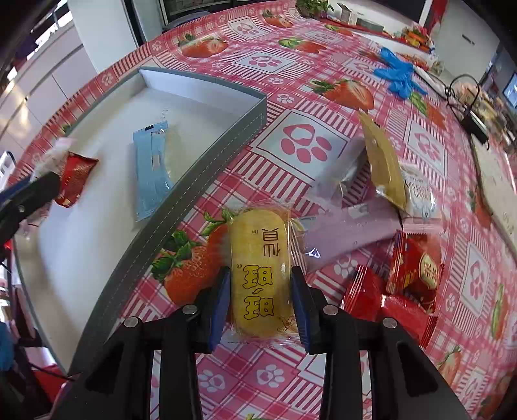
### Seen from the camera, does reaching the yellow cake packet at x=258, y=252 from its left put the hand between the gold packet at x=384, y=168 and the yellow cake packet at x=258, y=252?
no

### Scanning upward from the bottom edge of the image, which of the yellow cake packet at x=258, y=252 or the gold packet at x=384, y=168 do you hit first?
the yellow cake packet

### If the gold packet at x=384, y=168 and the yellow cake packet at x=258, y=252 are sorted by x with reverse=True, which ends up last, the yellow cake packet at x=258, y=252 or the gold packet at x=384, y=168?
the yellow cake packet

